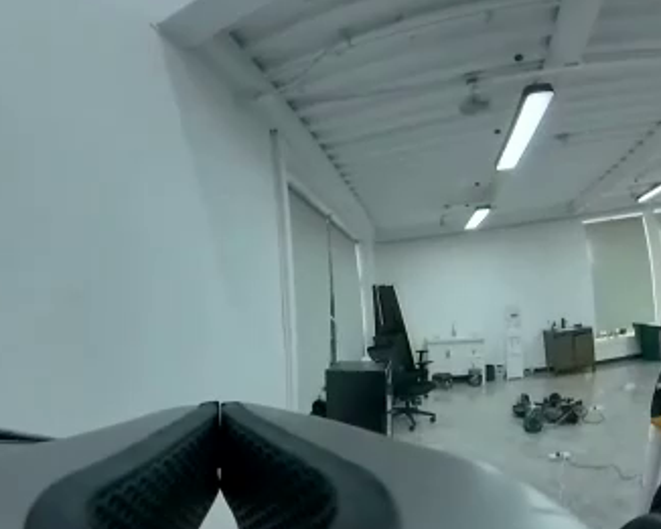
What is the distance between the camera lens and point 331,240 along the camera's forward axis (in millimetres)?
3925

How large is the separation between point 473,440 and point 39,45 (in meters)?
4.292

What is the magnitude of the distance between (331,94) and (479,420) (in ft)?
12.865

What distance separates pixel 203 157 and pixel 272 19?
2.806 ft

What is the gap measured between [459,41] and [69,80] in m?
2.022

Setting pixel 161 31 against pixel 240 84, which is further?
pixel 240 84

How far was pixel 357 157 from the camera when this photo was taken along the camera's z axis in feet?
9.868

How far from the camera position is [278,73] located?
1.702 m

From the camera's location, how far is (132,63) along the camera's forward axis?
80.3 centimetres

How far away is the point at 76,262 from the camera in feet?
1.937

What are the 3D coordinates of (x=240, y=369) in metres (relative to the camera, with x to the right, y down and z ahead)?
(-0.390, 0.490, 1.321)

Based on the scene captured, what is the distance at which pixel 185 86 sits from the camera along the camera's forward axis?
1.096m

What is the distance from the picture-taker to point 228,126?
1.428 meters

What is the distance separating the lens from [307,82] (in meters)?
1.832

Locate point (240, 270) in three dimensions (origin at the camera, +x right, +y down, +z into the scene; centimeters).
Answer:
(-42.1, 3.1, 140.6)

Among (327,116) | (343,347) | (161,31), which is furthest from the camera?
(343,347)

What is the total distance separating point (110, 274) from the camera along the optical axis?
0.697 m

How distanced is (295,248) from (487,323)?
4.228 meters

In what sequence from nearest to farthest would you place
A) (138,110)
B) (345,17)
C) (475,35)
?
1. (138,110)
2. (345,17)
3. (475,35)

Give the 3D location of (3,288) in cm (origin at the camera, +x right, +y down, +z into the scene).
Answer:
(-67.3, 6.4, 39.8)

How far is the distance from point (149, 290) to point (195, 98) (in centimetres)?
91.3

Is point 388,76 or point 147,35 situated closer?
point 147,35

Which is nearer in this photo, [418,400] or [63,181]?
[63,181]
